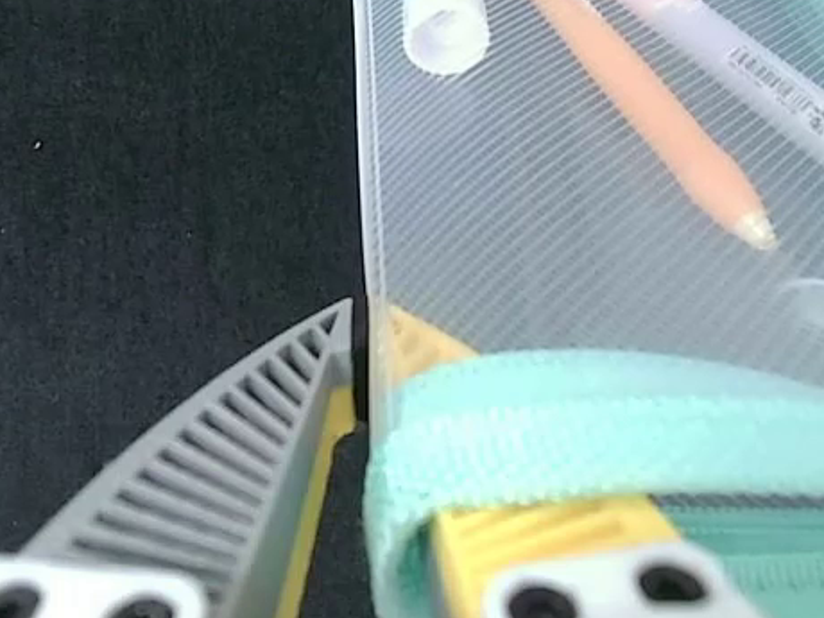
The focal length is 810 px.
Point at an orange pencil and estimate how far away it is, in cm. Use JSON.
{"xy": [663, 108], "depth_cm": 19.6}
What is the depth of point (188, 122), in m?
0.27
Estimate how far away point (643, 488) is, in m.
0.09
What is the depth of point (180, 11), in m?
0.26
